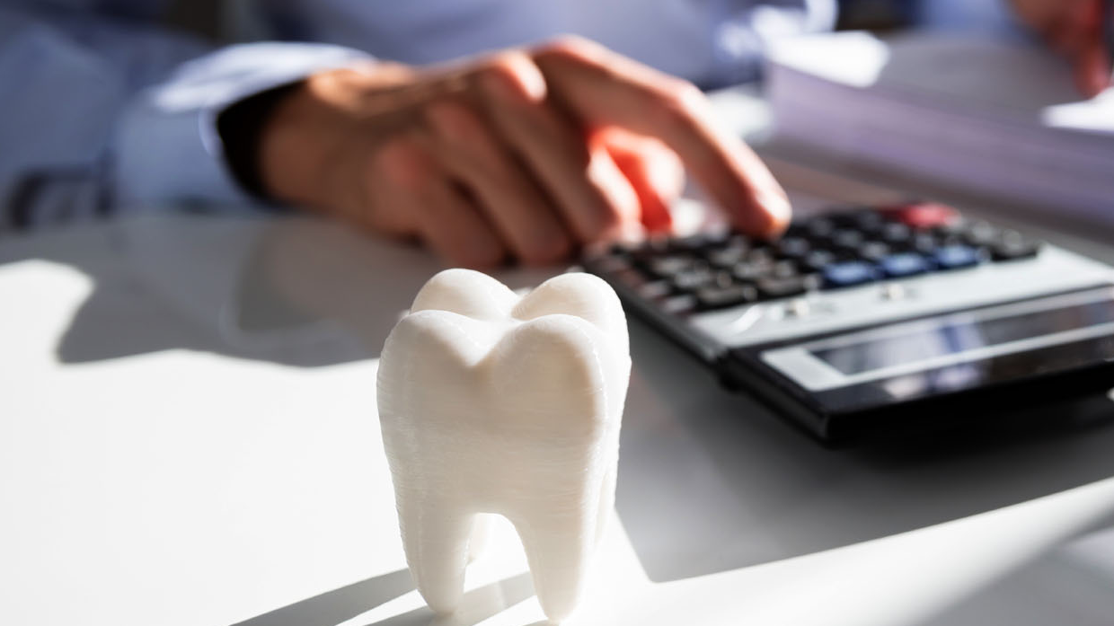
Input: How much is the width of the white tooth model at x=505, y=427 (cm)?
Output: 4 cm
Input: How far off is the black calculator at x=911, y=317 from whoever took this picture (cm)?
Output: 38 cm
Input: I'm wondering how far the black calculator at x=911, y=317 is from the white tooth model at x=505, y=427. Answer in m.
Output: 0.15 m
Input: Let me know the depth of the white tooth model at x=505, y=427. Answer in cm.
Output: 26 cm
